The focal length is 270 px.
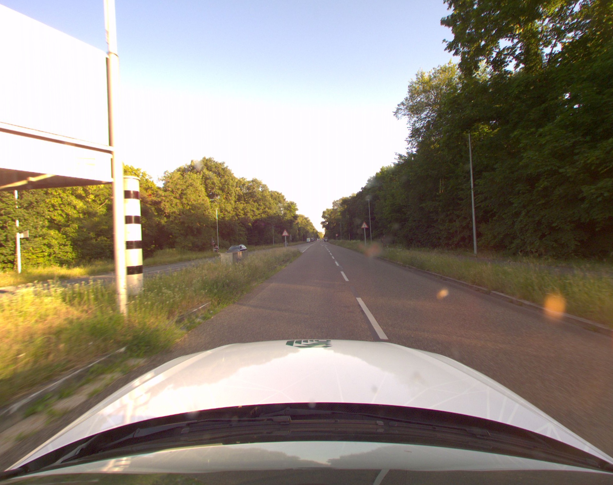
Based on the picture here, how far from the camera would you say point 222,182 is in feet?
200

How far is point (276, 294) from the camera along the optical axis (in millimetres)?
7840

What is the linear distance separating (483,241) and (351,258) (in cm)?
888

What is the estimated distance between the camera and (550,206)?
1260 centimetres

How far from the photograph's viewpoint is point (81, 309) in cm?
535

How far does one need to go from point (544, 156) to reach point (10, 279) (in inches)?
1097

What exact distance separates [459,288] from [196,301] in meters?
7.29

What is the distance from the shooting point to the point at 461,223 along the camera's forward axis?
62.7ft

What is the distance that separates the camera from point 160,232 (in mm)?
49911

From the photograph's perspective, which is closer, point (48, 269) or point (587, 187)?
point (587, 187)

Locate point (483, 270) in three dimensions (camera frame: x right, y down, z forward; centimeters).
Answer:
(522, 82, 817)

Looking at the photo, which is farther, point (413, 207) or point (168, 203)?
point (168, 203)

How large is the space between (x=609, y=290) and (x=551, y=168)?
330 inches

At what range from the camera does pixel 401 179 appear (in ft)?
79.6

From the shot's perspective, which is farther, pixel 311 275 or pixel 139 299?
pixel 311 275

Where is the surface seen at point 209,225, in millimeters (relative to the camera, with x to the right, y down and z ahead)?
(-17635, -3133, 49638)

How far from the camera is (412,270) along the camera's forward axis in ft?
42.5

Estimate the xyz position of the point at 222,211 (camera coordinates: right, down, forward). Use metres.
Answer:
(-19.02, -6.89, 61.90)

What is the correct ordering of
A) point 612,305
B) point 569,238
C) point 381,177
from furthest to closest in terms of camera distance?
1. point 381,177
2. point 569,238
3. point 612,305

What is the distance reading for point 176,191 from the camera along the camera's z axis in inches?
1807

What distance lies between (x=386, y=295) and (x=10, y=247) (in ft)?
89.7

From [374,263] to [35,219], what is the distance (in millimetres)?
26702

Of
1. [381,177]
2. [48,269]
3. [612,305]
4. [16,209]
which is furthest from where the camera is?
[381,177]
